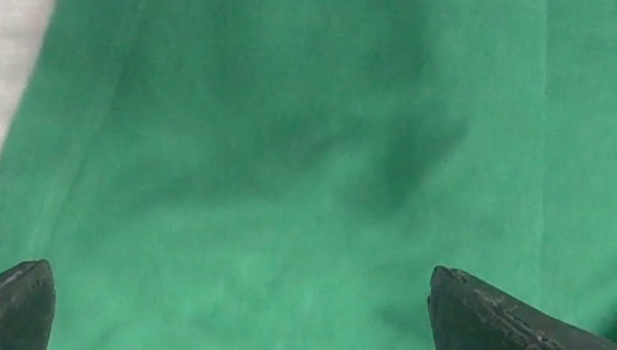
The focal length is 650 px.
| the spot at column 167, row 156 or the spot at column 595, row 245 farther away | spot at column 595, row 245 |
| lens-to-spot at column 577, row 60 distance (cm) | 19.1 |
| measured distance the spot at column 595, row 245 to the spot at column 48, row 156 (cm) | 17.2 |
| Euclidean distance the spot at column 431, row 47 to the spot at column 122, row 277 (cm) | 11.1 |
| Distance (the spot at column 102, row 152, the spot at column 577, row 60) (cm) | 13.5 |
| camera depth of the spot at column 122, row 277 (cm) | 19.1 |
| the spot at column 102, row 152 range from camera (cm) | 17.3 |
